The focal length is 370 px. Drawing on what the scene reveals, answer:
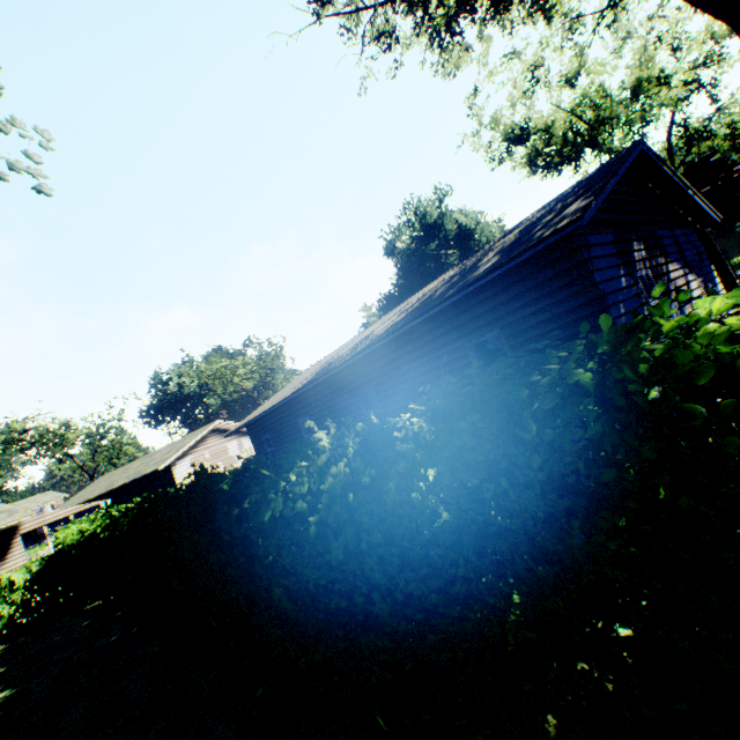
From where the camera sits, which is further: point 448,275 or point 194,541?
point 448,275

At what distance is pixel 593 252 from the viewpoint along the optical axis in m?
6.87

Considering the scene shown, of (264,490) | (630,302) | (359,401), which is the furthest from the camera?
(359,401)

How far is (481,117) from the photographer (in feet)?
84.5

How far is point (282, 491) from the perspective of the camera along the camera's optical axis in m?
3.65

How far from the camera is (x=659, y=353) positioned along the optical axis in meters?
1.70

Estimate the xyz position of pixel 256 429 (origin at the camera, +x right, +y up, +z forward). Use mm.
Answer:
(-6512, -3405, 21156)

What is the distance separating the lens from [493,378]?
6.86 feet

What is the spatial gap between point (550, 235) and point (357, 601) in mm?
5587

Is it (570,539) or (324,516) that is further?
(324,516)

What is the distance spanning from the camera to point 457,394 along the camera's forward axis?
2.11m

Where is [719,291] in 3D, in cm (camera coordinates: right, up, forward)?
(1159, 259, 1227)

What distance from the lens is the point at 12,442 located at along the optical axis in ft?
179

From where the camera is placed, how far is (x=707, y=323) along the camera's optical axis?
1473mm

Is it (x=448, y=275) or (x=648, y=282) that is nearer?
(x=648, y=282)

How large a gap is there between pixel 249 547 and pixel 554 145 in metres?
29.2

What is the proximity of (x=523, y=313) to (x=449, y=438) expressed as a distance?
6153 mm

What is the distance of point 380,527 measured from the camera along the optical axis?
2.93 m

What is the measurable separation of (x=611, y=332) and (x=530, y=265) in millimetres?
6192

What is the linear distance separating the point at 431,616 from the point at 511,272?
6.64 m

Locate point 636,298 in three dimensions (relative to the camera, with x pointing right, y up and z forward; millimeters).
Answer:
(5360, 1430, 7441)

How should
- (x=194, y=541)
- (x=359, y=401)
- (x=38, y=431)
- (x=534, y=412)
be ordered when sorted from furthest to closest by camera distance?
(x=38, y=431) > (x=359, y=401) > (x=194, y=541) > (x=534, y=412)

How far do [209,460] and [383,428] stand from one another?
107 feet
